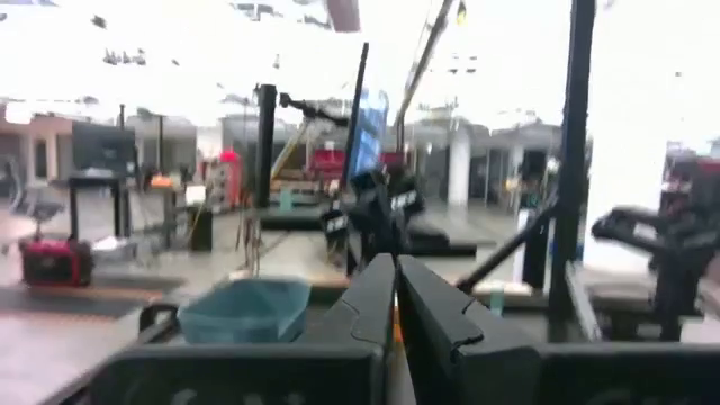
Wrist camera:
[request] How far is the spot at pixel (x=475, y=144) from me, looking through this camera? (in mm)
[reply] The distance between the lens and the spot at pixel (x=475, y=144) is 3756 millimeters.
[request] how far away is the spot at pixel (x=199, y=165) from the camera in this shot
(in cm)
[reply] The spot at pixel (x=199, y=165) is at a depth of 382.2 centimeters.
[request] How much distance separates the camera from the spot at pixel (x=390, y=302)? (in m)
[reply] Measured from the camera, the spot at pixel (x=390, y=302) is 0.074 meters away.
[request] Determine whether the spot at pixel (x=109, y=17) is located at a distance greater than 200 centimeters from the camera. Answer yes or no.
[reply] Yes
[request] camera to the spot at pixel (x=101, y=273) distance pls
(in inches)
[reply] From the lens, the spot at pixel (x=101, y=273) is about 105.2 inches away.
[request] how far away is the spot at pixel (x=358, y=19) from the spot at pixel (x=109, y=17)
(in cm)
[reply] The distance separating the spot at pixel (x=109, y=17) and the spot at pixel (x=358, y=19) is roughly 245.8 centimeters.
